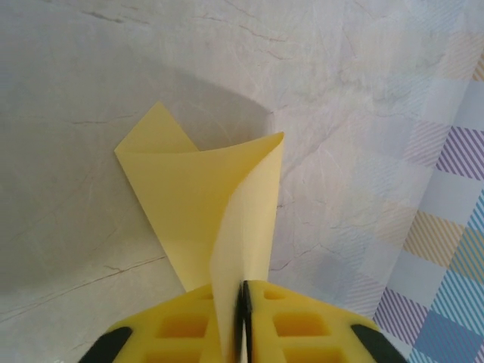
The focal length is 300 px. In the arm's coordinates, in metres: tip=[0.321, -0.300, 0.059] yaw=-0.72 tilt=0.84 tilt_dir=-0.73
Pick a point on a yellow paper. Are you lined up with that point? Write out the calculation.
Yellow paper: pixel (209, 202)
Spot straight below the gripper: (171, 248)
Offset right in the image ≈ 0.012 m
Offset up in the image ≈ 0.018 m
Image right, in the arm's axes = (cos(yaw), sin(yaw)) = (cos(-0.72), sin(-0.72)) = (0.752, -0.659)
Image up, in the arm's axes = (-sin(yaw), cos(yaw)) = (0.659, 0.752)
Move = offset right × image right + offset up × image up = 0.012 × (0.752, -0.659) + 0.018 × (0.659, 0.752) = (0.021, 0.006) m
Target = tip + move = (0.321, -0.300) + (0.021, 0.006) = (0.342, -0.294) m
Length of the move = √(0.021² + 0.006²) = 0.022 m
Lined up (within 0.02 m)? 0.022 ≥ 0.02, so no
